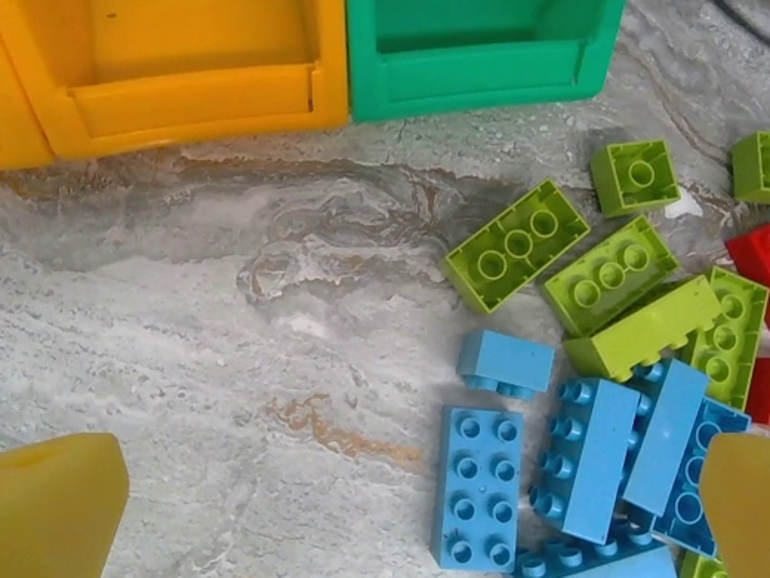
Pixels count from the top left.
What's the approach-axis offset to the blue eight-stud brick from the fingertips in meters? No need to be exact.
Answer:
0.11 m.
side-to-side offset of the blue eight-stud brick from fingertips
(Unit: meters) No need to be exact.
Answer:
Right 0.03 m.
